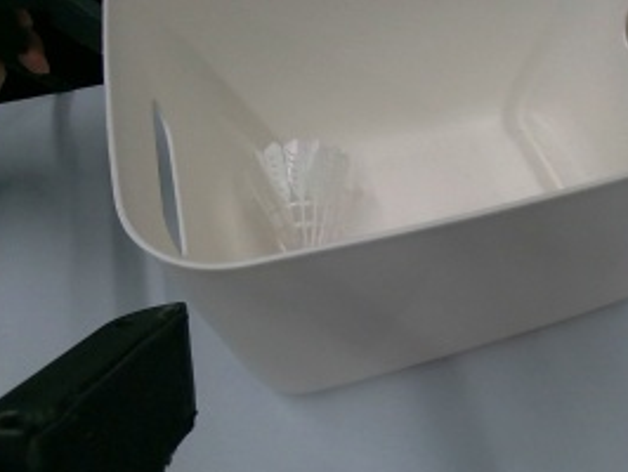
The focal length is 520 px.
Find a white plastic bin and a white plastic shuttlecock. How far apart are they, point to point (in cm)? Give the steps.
White plastic bin: at (553, 128), depth ≈ 35.4 cm
White plastic shuttlecock: at (305, 168), depth ≈ 31.3 cm
Offset across the image ≈ 16.8 cm
Depth offset = 35.4 - 31.3 = 4.1 cm
Straight-line distance = √(offset across the image² + depth offset²) = √(16.8² + 4.1²) = 17.3 cm
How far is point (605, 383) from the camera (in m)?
0.281
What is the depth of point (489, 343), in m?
0.292
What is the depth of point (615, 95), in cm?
30.2
